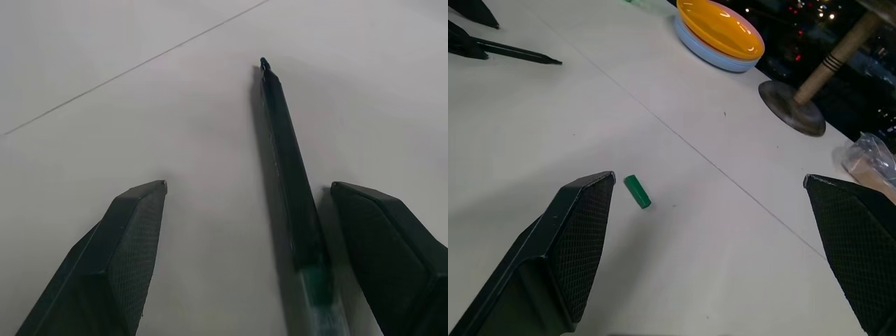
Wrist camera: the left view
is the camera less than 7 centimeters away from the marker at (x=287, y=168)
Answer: No
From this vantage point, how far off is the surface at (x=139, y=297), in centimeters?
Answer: 6.9 centimeters
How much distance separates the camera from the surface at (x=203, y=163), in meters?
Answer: 0.105 meters
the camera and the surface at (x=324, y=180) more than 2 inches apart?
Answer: Yes
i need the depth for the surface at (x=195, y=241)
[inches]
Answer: 3.5 inches
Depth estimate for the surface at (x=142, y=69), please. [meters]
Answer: 0.134 meters
